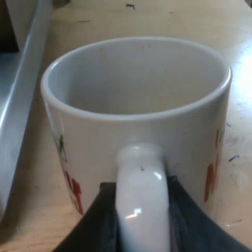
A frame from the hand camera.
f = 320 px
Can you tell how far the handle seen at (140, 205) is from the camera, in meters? I'd say 0.091 m.
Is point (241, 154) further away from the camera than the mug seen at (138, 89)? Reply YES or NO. YES
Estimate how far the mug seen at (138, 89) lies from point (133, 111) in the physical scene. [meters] It comes to 0.014 m.
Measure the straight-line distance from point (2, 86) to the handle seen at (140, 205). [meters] 0.161 m or so.
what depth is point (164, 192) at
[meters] Estimated at 0.096 m.
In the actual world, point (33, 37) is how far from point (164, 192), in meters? Roughly 0.229 m.
